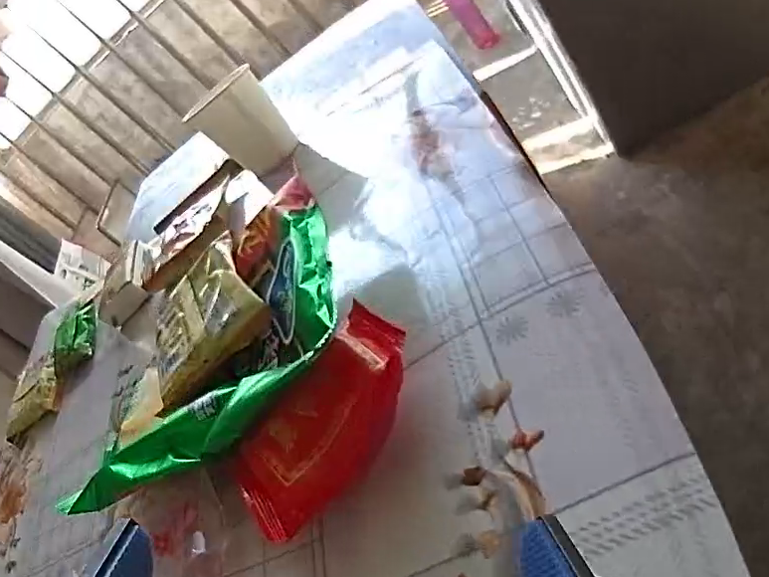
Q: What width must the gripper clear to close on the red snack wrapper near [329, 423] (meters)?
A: 0.048
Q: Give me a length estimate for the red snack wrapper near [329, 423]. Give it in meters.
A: 0.103
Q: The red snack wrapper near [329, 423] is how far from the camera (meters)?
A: 0.249
